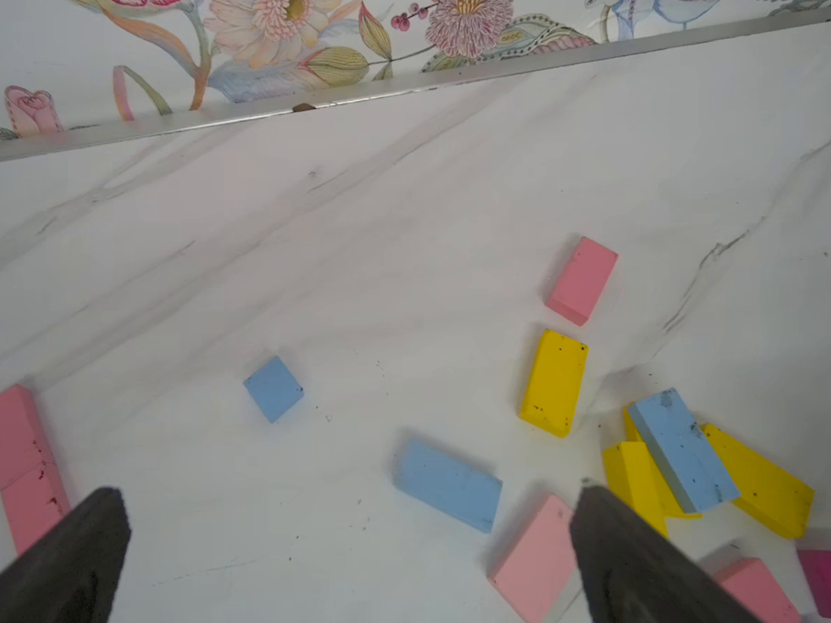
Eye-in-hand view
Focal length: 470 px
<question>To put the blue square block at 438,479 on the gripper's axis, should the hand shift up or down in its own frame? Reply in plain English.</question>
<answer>In the tool frame, the vertical direction toward the blue square block at 438,479 is down.</answer>
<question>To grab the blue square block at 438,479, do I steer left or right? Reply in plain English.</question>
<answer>The blue square block at 438,479 is positioned to the gripper's right.</answer>
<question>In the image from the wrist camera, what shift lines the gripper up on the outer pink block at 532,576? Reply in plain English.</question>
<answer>The gripper is lined up with the outer pink block at 532,576 once it moves 100 millimeters right and 181 millimeters down.</answer>
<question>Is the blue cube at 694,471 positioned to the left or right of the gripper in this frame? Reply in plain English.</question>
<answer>To bring the tool in line with the blue cube at 694,471, nudge it right.</answer>
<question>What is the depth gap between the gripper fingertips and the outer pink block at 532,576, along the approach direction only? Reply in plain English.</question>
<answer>The approach-axis offset between the TCP and the outer pink block at 532,576 is 94 millimeters.</answer>
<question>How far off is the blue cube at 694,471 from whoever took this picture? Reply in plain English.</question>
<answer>In this image, the depth of the blue cube at 694,471 is roughly 268 millimeters.</answer>
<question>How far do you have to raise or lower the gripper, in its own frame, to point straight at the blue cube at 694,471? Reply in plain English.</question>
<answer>The TCP, moving up or down in gripper coordinates to center on the blue cube at 694,471, needs to go 139 millimeters down.</answer>
